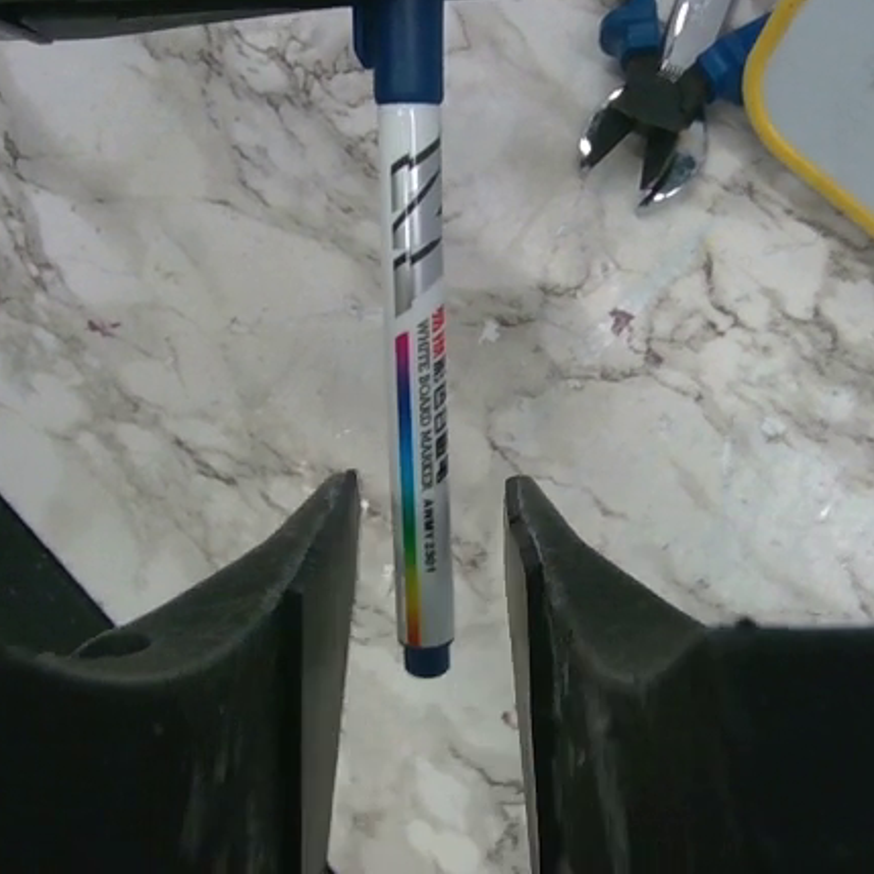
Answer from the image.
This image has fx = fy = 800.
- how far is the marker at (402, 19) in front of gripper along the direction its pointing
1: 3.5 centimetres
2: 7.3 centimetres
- 1
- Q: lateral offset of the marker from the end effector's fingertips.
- Left: 0.4 centimetres
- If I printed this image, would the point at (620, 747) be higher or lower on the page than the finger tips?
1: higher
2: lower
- 2
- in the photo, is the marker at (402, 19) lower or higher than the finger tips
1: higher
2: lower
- 1
